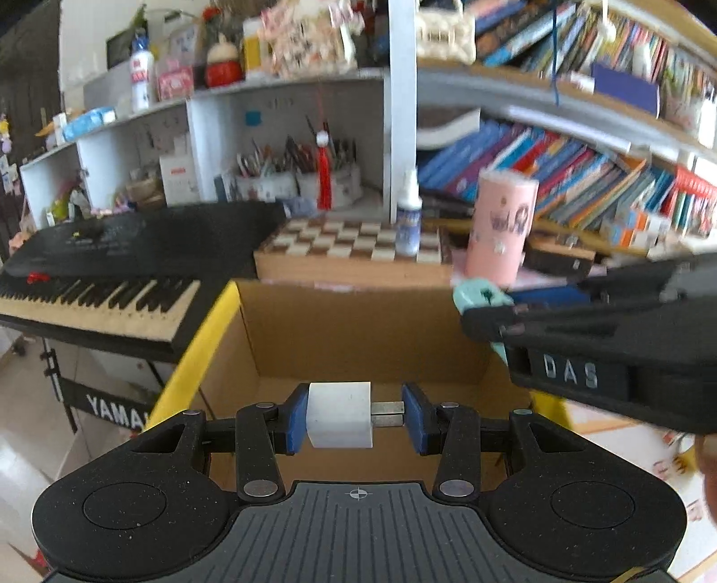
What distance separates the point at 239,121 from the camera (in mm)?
716

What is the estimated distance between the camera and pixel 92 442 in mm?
840

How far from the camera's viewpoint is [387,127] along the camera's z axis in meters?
0.486

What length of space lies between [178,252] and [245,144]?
0.407 metres

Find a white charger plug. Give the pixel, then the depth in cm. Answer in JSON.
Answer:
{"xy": [339, 415], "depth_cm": 12.6}

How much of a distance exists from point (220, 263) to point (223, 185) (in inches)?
12.25

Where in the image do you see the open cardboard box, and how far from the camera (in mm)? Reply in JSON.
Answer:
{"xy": [359, 332], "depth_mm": 287}

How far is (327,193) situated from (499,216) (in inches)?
11.69

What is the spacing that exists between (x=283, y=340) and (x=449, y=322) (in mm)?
149

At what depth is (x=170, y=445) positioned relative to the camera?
0.252 feet

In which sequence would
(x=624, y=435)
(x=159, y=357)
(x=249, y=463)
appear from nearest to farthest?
1. (x=249, y=463)
2. (x=624, y=435)
3. (x=159, y=357)

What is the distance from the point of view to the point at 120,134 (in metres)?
0.691

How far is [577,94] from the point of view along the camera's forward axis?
39.2 cm

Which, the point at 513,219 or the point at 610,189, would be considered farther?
the point at 610,189

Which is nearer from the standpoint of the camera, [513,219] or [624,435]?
[624,435]

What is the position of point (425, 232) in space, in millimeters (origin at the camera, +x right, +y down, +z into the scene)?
(104, -121, 517)

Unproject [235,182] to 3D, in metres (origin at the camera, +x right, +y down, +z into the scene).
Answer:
(-0.289, -0.293, 0.698)

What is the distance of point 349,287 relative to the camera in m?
0.270

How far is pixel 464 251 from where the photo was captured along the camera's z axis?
1.851 ft
